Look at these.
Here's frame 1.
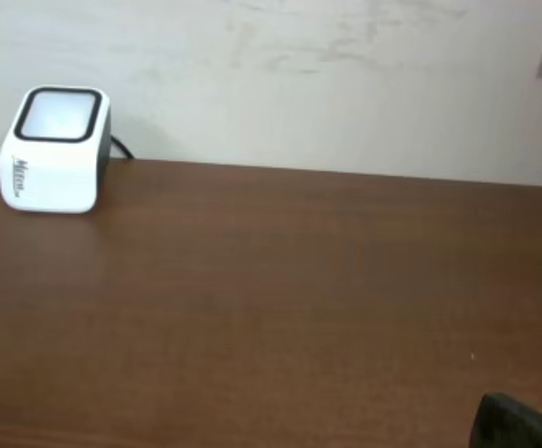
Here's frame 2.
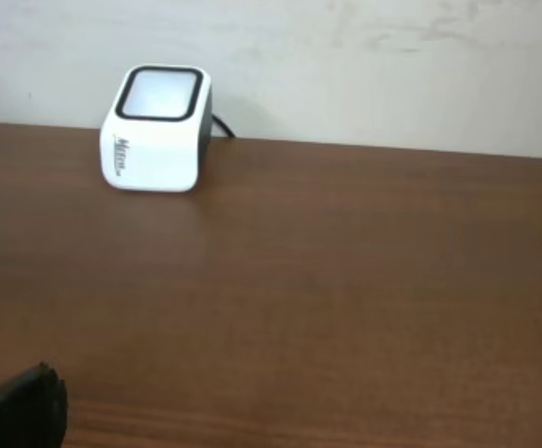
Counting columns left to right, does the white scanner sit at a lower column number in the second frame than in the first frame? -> No.
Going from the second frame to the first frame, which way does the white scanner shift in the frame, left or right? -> Left.
